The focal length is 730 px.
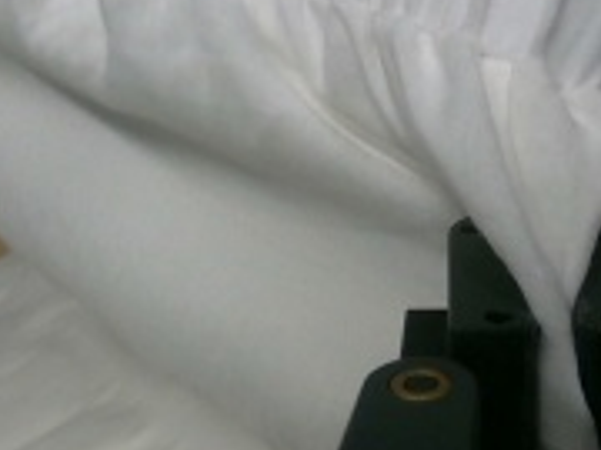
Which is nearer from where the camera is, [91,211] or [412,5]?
[412,5]

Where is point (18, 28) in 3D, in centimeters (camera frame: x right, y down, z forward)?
(-5.0, -3.6, 14.5)

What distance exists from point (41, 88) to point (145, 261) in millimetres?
43

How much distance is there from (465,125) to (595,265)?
0.083 feet

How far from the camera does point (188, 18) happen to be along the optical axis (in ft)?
0.397

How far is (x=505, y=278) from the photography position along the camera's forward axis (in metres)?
0.087

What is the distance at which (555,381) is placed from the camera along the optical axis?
3.11 inches

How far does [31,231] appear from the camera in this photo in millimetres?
158

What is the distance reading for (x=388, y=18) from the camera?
0.350 feet

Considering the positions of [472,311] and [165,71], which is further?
[165,71]

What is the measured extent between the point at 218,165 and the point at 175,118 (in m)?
0.013

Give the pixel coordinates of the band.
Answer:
(542, 285)

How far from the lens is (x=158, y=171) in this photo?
14.7cm

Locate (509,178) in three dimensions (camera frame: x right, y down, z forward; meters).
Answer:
(0.027, -0.006, 0.092)

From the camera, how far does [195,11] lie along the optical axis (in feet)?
0.395

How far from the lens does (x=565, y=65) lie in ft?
0.316
